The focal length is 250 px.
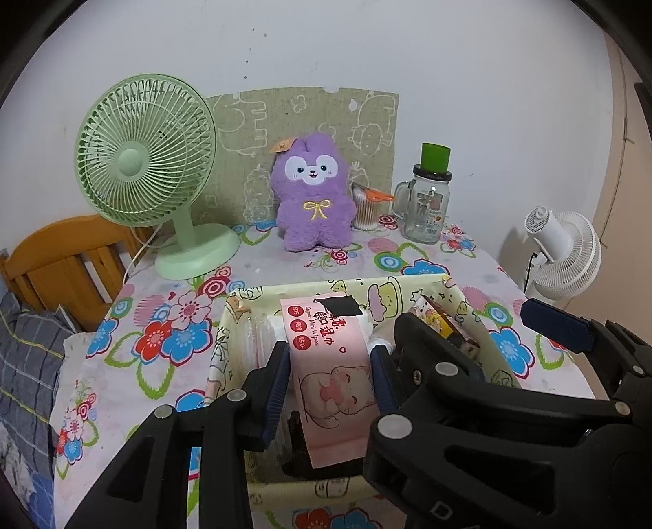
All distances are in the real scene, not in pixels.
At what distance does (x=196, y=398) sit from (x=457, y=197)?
67.8cm

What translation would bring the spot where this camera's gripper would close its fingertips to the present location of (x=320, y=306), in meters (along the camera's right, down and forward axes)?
(-0.005, -0.022, 0.008)

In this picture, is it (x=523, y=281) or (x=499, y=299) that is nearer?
(x=499, y=299)

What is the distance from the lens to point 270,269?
38.7 cm

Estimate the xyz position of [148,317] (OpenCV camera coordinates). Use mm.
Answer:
(-266, 49, 298)

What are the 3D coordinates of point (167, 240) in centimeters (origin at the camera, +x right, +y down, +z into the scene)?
(-32.9, -9.0, 43.1)

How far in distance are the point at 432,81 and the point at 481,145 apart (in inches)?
8.18

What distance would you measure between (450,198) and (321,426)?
0.627 meters

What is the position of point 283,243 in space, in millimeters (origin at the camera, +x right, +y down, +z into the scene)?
(-83, -76, 454)

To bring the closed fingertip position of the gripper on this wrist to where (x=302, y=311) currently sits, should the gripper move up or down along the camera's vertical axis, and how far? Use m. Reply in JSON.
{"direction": "up", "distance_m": 0.020}

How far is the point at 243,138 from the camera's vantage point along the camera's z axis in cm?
41.2

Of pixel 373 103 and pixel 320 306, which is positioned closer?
pixel 320 306

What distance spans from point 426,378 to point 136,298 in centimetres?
43.3

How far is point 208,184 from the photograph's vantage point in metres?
0.455

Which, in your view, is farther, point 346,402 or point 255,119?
point 255,119

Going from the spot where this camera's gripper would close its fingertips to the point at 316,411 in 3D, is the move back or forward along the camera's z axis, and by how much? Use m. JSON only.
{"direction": "back", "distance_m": 0.026}

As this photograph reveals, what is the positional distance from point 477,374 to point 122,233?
651 millimetres

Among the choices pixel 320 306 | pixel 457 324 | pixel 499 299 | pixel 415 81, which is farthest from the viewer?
pixel 415 81

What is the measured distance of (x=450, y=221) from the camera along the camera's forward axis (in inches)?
21.47

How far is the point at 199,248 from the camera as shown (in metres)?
0.399

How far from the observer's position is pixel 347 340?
0.401ft

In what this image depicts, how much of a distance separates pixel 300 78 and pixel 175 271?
42.1cm

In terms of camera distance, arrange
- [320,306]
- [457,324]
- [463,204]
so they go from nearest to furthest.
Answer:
[320,306] → [457,324] → [463,204]

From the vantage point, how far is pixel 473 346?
0.516ft

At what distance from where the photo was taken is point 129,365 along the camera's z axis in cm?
23.1

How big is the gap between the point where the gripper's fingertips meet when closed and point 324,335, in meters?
0.012

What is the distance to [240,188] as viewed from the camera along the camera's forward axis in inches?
18.79
